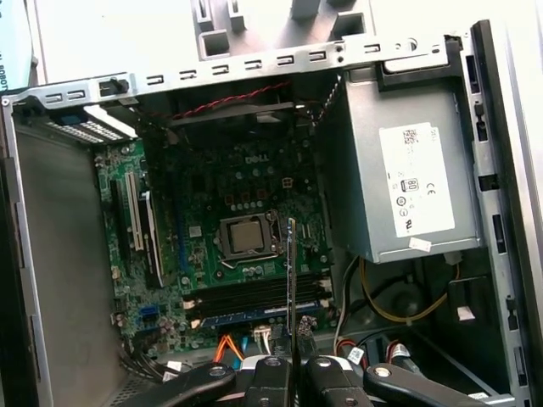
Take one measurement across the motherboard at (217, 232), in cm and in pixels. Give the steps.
Physical span: about 24.3 cm
Edge pixels: (108, 244), (324, 221)
Span in pixels = sqrt((324 - 108)^2 + (244 - 221)^2) = 217 px
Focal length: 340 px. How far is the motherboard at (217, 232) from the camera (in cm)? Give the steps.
Depth = focal length * physical span / span in pixels = 340 * 24.3 / 217 = 38.1 cm
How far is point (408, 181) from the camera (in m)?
0.238
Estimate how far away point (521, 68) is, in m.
0.397
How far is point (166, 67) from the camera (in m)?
0.223
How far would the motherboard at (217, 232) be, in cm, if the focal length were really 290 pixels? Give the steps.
Depth = focal length * physical span / span in pixels = 290 * 24.3 / 217 = 32.5 cm
